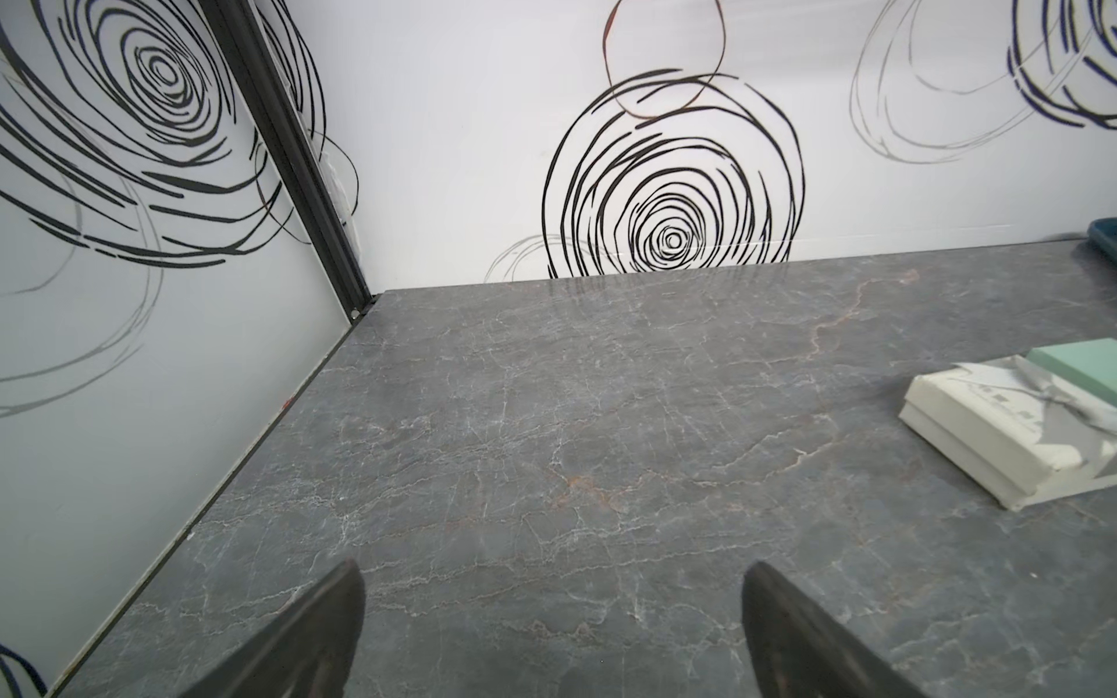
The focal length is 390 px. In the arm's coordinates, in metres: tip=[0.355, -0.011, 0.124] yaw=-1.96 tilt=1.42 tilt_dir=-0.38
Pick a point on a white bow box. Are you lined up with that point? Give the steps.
White bow box: pixel (1014, 403)
Spot straight below the gripper: below the image
Offset right in the image ≈ 0.255 m
Offset up in the image ≈ 0.114 m
Image right, in the arm's axes = (cos(yaw), sin(yaw)) = (cos(-1.96), sin(-1.96)) = (-0.379, -0.925)
Image up, in the arm's axes = (-sin(yaw), cos(yaw)) = (0.925, -0.379)
Move = offset right × image right + offset up × image up = 0.255 × (-0.379, -0.925) + 0.114 × (0.925, -0.379) = (0.009, -0.279) m
Target = tip + move = (0.355, -0.011) + (0.009, -0.279) = (0.364, -0.290) m
Length of the move = √(0.009² + (-0.279)²) = 0.279 m
Lined up (within 0.02 m)? 0.279 ≥ 0.02, so no
